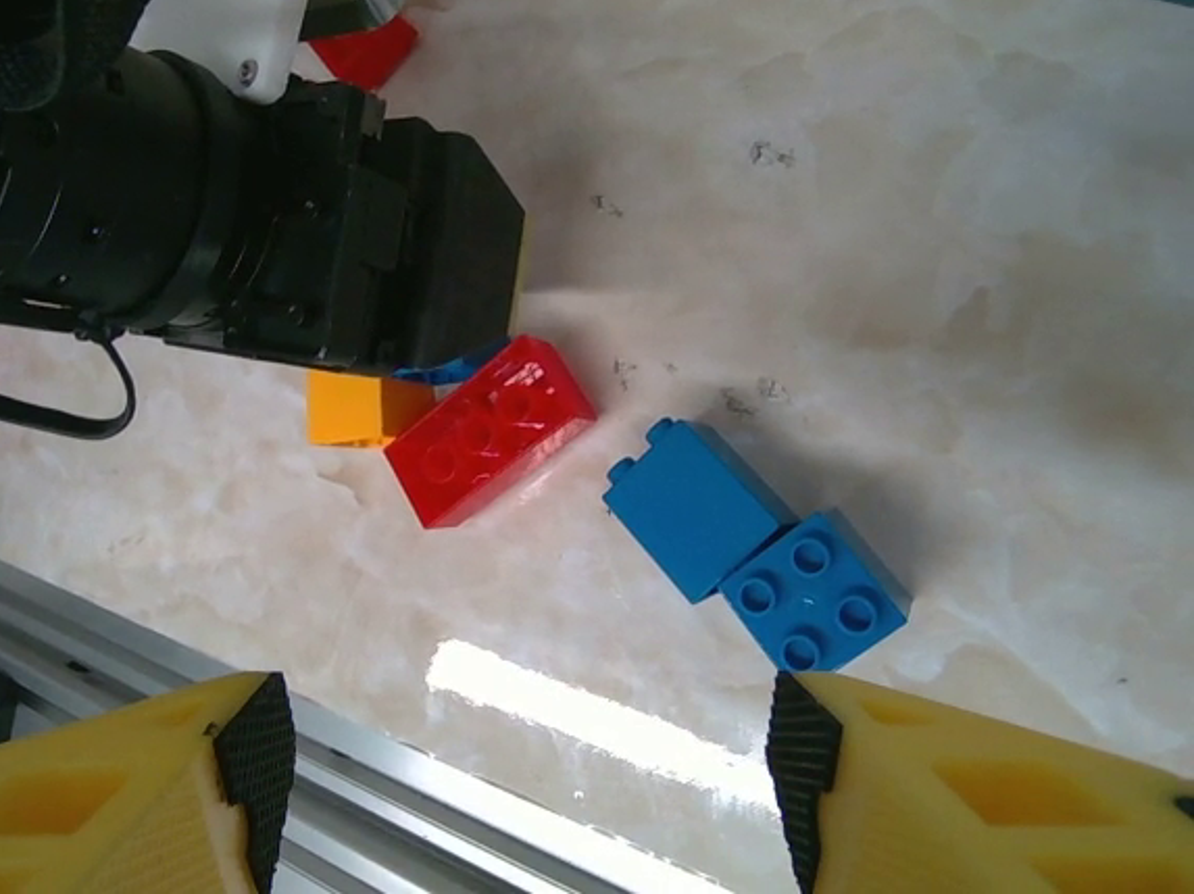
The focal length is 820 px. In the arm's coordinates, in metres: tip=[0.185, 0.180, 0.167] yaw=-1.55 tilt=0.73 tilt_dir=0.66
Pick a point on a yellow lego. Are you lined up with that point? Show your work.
Yellow lego: pixel (349, 409)
Spot straight below the gripper: (762, 598)
Gap right in the image ≈ -0.134 m
Gap up in the image ≈ 0.053 m
Image right, in the arm's axes = (cos(yaw), sin(yaw)) = (cos(-1.55), sin(-1.55)) = (0.021, -1.000)
Image up, in the arm's axes = (-sin(yaw), cos(yaw)) = (1.000, 0.021)
Move = gap right × image right + gap up × image up = -0.134 × (0.021, -1.000) + 0.053 × (1.000, 0.021) = (0.050, 0.135) m
Goal = tip + move = (0.185, 0.180) + (0.050, 0.135) = (0.235, 0.315) m
Length of the move = √(0.050² + 0.135²) = 0.144 m
Lined up (within 0.02 m)? 0.144 ≥ 0.02, so no
